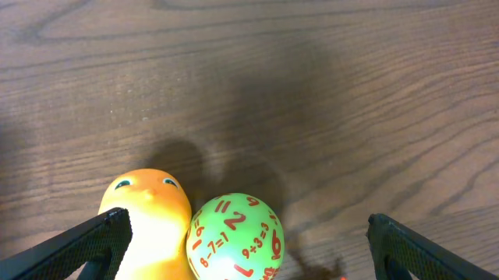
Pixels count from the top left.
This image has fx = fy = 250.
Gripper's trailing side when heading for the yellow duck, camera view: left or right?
Right.
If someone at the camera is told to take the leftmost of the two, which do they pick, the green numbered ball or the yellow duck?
The yellow duck.
